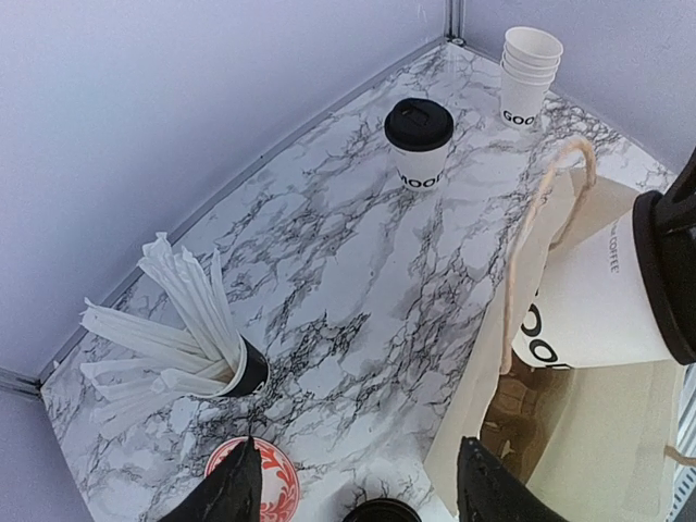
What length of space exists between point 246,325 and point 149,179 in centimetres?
27.5

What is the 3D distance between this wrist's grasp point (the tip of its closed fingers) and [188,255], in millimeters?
243

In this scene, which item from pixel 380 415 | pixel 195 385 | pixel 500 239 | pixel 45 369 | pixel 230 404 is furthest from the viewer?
pixel 45 369

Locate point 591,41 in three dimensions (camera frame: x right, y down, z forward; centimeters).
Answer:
(44.2, -42.3, 49.8)

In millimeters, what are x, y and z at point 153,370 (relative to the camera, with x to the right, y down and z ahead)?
(-205, 104, 327)

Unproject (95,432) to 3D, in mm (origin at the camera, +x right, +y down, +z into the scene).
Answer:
(-415, 262, 446)

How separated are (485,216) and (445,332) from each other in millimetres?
178

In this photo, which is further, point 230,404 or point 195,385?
point 230,404

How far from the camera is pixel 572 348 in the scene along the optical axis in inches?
6.69

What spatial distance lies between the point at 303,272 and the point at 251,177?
0.213 metres

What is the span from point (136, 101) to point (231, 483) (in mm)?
512

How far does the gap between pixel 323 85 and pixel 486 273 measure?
44.3 centimetres

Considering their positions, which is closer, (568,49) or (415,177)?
(415,177)

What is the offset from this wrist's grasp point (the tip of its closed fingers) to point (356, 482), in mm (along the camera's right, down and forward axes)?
(1, 195, 284)

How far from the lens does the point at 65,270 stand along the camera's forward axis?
18.48 inches

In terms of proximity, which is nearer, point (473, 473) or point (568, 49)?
point (473, 473)

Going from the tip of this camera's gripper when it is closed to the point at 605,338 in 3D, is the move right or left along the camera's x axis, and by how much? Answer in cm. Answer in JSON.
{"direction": "right", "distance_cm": 11.9}

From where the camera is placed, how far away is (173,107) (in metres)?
0.453

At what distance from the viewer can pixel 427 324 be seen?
0.445 meters

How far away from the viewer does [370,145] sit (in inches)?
23.01

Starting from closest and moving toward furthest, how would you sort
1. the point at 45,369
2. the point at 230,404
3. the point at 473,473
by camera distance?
the point at 473,473 < the point at 230,404 < the point at 45,369

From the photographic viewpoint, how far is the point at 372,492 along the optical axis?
36.9 centimetres

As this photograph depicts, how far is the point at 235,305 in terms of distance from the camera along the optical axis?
1.638 feet

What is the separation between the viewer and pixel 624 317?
0.432ft

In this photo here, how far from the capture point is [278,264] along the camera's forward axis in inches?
20.29

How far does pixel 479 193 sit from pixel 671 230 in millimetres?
414

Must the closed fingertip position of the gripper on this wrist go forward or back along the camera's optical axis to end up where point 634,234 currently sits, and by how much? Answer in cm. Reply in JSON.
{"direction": "forward", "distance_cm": 3.5}
